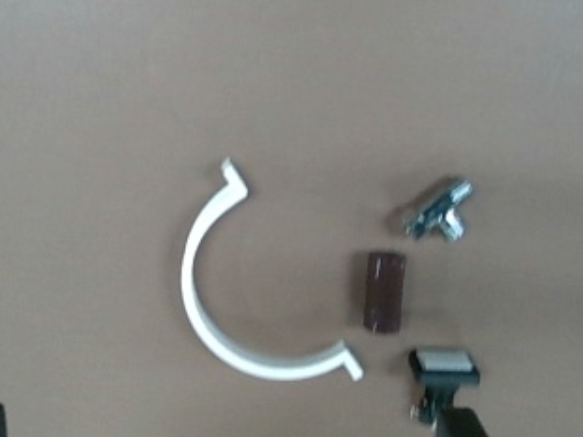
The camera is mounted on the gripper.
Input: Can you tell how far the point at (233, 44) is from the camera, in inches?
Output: Roughly 21.4 inches.
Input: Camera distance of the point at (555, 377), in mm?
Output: Roughly 625 millimeters.
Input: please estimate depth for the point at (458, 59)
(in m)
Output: Roughly 0.560 meters.
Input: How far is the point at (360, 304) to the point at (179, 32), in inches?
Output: Roughly 10.2 inches.
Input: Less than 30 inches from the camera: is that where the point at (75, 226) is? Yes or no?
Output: Yes.
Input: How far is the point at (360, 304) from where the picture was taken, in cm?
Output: Roughly 59.6 centimeters.
